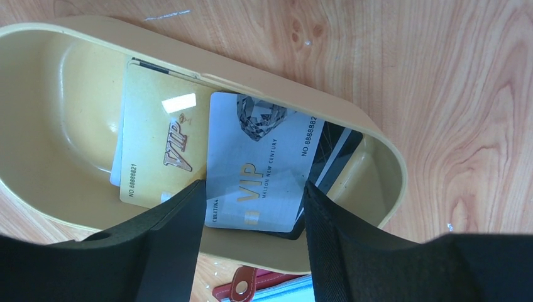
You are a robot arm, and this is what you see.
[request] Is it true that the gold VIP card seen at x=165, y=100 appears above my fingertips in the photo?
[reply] Yes.
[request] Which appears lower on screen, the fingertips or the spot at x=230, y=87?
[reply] The fingertips are lower in the frame.
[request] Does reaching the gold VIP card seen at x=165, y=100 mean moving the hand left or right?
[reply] Going by the photo, left.
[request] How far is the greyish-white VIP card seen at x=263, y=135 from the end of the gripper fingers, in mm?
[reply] Looks like 34 millimeters.
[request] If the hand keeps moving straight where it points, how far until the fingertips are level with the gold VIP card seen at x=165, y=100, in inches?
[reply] Approx. 0.7 inches.
